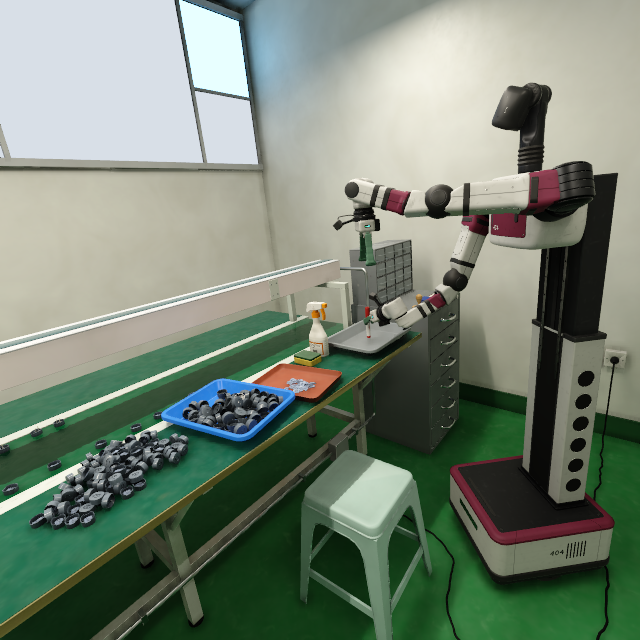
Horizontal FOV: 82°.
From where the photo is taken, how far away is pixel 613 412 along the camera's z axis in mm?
1938

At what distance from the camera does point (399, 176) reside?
2.325 m

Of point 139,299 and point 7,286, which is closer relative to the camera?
point 7,286

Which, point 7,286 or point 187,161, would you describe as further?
point 187,161

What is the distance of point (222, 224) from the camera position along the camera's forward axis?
2855 mm

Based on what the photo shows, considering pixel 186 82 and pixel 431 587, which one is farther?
pixel 186 82

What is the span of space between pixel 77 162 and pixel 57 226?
376mm

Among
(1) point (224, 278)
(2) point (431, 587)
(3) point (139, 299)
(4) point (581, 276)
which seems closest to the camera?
(4) point (581, 276)

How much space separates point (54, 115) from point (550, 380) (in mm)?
2667

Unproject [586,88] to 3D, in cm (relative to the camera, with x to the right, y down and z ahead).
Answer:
(119.9, -104.2, 164.9)

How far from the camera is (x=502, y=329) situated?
2.184 metres

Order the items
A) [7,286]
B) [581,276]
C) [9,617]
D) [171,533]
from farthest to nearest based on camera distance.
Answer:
1. [7,286]
2. [171,533]
3. [581,276]
4. [9,617]

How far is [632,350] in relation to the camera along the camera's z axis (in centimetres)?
181.1

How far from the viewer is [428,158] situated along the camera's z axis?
2179mm

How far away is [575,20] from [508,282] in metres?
1.202

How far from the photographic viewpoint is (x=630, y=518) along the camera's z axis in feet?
4.871

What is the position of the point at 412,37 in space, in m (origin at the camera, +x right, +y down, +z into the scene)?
(0.517, -1.579, 2.048)

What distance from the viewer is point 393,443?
6.880 ft

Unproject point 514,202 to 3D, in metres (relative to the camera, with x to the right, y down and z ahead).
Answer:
(0.465, -0.281, 0.876)

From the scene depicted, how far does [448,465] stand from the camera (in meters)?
1.881

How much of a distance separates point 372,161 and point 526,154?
1532 mm

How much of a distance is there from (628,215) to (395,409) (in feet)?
4.718

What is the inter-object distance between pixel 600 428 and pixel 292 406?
185.2cm
